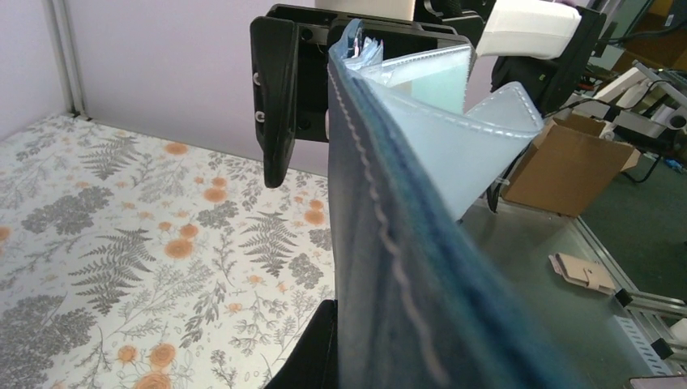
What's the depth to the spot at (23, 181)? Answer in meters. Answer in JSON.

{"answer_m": 0.579}

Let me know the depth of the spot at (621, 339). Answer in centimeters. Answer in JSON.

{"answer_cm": 64.2}

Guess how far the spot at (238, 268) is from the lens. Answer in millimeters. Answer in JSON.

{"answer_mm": 554}

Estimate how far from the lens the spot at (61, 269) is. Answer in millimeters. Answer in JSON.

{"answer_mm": 477}

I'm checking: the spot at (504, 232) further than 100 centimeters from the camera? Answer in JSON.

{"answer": false}

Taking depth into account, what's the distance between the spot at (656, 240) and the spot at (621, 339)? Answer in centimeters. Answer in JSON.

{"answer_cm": 273.5}

